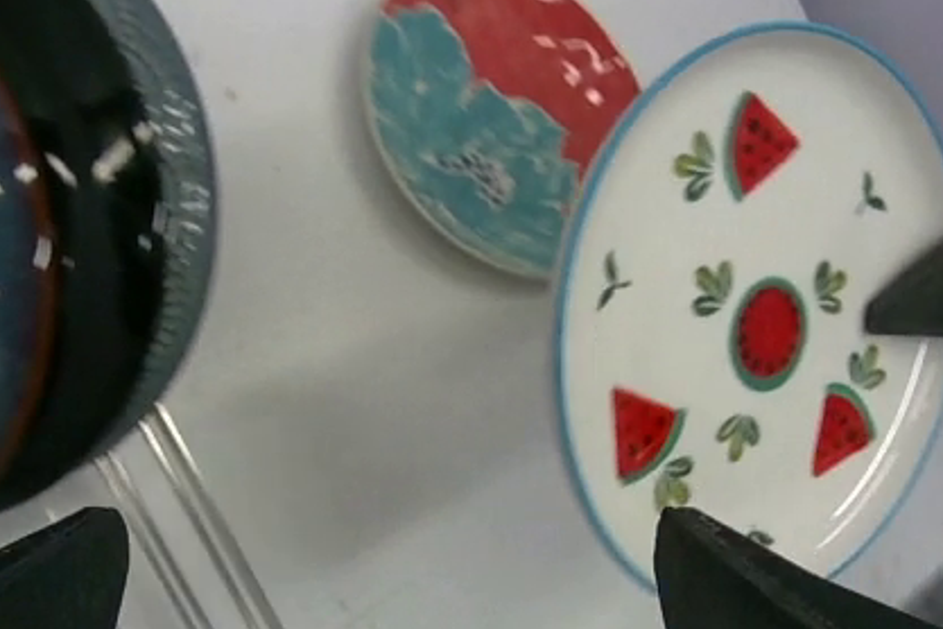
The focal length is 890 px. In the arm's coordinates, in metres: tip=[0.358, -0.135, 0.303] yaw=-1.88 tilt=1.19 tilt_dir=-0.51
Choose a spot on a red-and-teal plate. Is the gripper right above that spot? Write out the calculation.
Red-and-teal plate: at (485, 100)
Spot straight below the gripper: (121, 609)
Gap right in the image ~ 0.185 m
Gap up in the image ~ 0.309 m
Image right, in the arm's axes = (cos(yaw), sin(yaw)) = (cos(-1.88), sin(-1.88)) = (-0.304, -0.953)
Image up, in the arm's axes = (-sin(yaw), cos(yaw)) = (0.953, -0.304)
Move = gap right * image right + gap up * image up = 0.185 * (-0.304, -0.953) + 0.309 * (0.953, -0.304) = (0.238, -0.270) m
Target = tip + move = (0.358, -0.135) + (0.238, -0.270) = (0.596, -0.405) m
Length of the move = sqrt(0.238**2 + (-0.270)**2) = 0.360 m
Lined up (within 0.02 m)? 0.360 >= 0.02, so no
